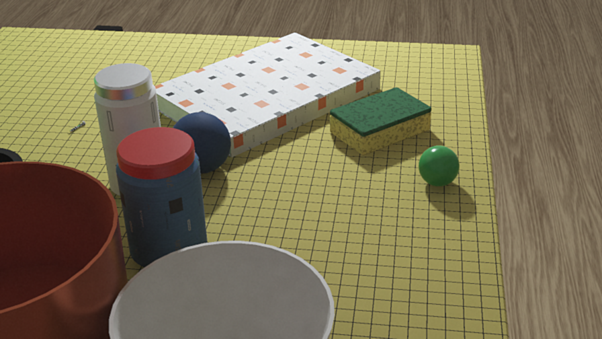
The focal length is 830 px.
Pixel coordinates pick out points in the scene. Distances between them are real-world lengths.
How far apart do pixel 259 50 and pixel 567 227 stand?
1.257 m

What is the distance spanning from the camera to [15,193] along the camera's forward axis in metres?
0.729

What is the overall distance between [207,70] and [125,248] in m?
0.336

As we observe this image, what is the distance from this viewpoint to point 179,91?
1013 mm

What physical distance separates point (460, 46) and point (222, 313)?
0.623 meters

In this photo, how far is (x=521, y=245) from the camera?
2.030 metres

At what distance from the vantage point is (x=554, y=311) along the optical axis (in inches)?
72.07

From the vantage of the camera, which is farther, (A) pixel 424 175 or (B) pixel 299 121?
(B) pixel 299 121

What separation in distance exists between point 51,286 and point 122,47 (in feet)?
1.714

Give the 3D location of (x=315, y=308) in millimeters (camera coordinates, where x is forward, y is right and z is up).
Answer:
(660, 12, -111)

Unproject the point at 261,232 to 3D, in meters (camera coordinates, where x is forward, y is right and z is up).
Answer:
(0.814, -0.039, -0.062)

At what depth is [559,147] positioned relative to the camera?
2405 millimetres

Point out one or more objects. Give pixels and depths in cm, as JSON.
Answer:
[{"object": "sponge", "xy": [379, 120], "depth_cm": 93.3}, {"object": "jar", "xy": [160, 193], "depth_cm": 71.3}, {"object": "ball", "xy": [207, 138], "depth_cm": 86.3}]

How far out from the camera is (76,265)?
765 mm

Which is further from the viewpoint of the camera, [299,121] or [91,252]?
[299,121]

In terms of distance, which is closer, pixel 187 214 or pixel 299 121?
pixel 187 214

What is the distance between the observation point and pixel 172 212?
0.727 m

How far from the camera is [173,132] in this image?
74.8 centimetres
